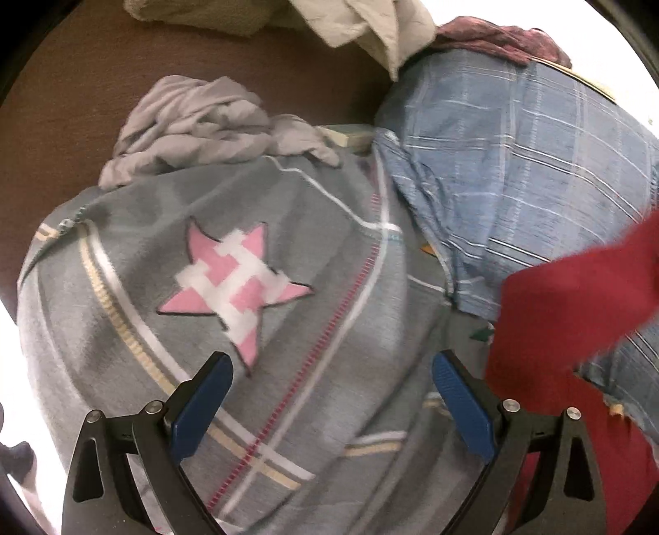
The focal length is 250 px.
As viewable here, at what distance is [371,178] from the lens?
0.727 ft

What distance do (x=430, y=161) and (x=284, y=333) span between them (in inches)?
9.13

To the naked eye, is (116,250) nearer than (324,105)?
Yes

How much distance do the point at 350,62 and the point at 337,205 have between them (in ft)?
1.030

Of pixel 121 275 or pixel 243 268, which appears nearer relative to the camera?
pixel 121 275

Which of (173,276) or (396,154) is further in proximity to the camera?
(396,154)

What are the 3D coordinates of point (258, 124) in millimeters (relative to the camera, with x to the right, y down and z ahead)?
(-66, -138, 200)

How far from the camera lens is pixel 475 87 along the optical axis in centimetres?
19.8

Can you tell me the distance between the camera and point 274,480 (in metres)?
0.086

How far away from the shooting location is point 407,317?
0.160 m

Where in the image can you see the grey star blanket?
(231, 272)

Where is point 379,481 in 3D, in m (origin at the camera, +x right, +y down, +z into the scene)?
(0.027, 0.113, 0.103)

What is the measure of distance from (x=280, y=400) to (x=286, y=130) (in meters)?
0.228

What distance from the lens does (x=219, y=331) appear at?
106mm

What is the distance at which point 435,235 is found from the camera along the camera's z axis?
0.753 feet

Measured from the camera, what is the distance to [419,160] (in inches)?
9.66

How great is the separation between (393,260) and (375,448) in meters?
0.120

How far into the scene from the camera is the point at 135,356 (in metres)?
0.081
